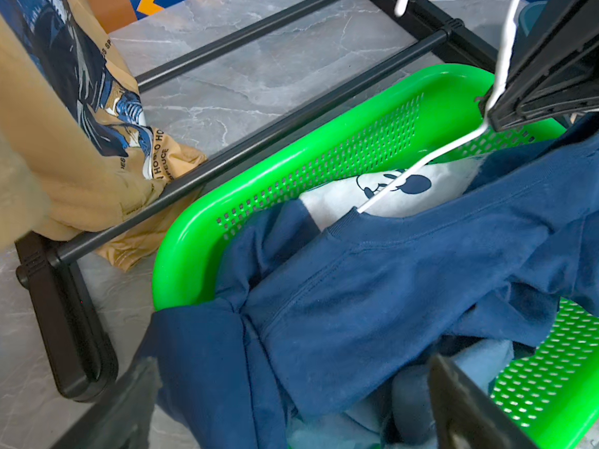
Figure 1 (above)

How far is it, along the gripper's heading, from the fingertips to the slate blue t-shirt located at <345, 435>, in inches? 3.2 inches
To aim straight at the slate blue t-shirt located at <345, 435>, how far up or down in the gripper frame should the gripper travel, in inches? 7.0 inches down
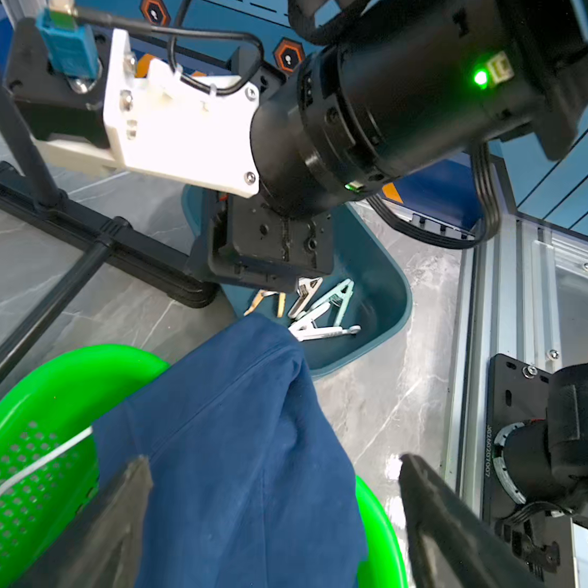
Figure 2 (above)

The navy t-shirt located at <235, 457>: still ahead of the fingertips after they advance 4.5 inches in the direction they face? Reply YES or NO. NO
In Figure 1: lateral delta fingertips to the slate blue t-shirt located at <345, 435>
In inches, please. 1.4 inches to the right
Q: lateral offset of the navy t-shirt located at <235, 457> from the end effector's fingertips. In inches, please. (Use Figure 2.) 1.0 inches to the left
